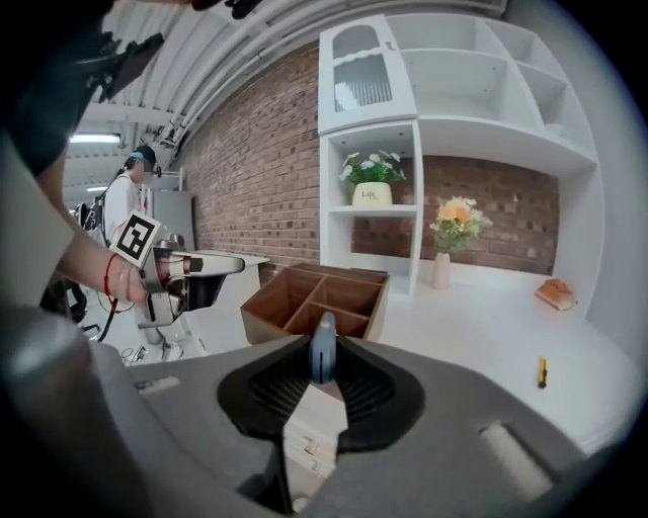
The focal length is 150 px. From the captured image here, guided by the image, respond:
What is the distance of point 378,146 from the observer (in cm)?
43.3

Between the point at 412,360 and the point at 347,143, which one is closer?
the point at 412,360

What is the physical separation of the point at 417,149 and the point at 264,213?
97.3 centimetres

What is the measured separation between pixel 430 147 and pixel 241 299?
122.6 cm

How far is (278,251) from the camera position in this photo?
3.323ft

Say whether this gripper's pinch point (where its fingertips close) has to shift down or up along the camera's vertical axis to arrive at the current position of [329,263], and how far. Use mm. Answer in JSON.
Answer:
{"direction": "up", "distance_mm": 38}

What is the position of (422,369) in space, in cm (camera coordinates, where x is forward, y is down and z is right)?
(5.3, 5.0, 4.3)

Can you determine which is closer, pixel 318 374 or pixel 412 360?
pixel 412 360

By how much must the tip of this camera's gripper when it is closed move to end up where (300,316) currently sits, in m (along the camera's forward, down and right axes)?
(0.091, 0.024, -0.028)

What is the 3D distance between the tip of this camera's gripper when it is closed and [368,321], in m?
0.09

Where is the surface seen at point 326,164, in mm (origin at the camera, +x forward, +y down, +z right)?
(433, -297, 2)

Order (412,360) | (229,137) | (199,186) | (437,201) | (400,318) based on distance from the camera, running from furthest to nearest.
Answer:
(199,186) → (229,137) → (437,201) → (400,318) → (412,360)

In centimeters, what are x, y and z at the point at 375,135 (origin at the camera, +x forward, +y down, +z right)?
(37.3, -37.4, 14.8)

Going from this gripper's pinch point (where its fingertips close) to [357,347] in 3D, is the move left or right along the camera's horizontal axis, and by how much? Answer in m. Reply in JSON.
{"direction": "right", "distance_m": 0.027}

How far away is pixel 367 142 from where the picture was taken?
0.42 m

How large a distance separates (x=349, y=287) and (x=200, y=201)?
2.15 metres

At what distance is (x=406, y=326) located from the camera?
0.933 feet

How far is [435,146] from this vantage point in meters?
0.39

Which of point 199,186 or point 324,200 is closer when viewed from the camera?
point 324,200

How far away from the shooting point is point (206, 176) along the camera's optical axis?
1.37 meters

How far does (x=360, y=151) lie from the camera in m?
0.48

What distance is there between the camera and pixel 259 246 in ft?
3.60

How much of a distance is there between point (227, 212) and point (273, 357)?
5.065ft

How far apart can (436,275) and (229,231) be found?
1544 millimetres

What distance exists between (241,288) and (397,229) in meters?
0.94

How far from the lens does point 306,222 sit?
871 millimetres

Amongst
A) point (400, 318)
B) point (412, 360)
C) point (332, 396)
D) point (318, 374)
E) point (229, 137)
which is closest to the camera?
point (412, 360)
